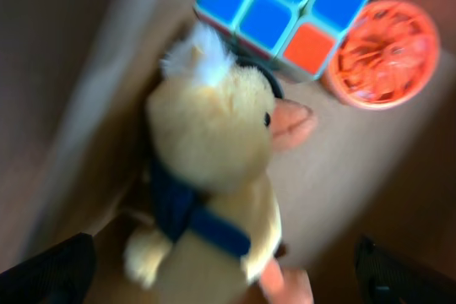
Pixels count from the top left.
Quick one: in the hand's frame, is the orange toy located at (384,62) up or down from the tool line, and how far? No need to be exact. Up: 5 centimeters
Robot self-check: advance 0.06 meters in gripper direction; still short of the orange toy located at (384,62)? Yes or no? Yes
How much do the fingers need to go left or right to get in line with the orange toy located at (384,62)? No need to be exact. Right: 8 centimeters
